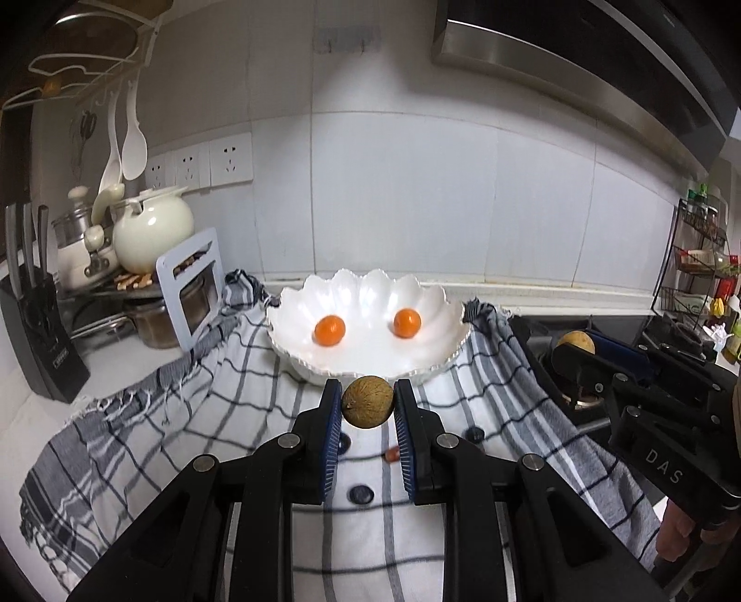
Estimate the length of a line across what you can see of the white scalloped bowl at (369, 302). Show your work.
Physical size ≈ 26.9 cm
Edges: (269, 330), (464, 323)
Apparent size = √((464 - 269)² + (330 - 323)²) = 195 px
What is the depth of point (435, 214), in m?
0.482
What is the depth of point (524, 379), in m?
0.314
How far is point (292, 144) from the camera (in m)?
0.411
